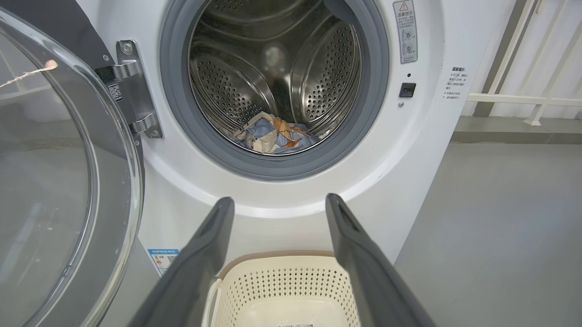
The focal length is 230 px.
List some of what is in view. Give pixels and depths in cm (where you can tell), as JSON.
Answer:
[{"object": "perforated steel drum", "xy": [324, 67], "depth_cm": 59.7}, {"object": "small code sticker", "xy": [115, 92]}]

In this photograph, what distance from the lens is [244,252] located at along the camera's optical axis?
47.6cm

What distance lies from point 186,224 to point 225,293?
0.478 ft

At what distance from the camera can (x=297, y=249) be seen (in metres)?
0.49

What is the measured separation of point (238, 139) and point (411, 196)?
1.166ft

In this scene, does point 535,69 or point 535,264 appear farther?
point 535,69

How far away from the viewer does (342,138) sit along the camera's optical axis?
0.38 meters

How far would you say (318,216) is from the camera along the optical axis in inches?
17.30

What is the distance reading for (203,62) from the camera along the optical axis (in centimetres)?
59.6

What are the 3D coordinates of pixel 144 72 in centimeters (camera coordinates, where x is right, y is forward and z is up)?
(-19.1, 28.7, 11.8)

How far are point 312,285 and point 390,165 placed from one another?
30.5 centimetres

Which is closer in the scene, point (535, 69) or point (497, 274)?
point (497, 274)

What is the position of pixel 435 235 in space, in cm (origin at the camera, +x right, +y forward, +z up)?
(41.6, 67.2, -21.1)

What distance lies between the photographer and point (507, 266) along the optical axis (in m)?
0.59

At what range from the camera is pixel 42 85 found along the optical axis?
161 mm

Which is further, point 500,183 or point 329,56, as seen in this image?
point 500,183

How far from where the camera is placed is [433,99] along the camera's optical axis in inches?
13.07

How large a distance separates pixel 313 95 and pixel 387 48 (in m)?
0.34
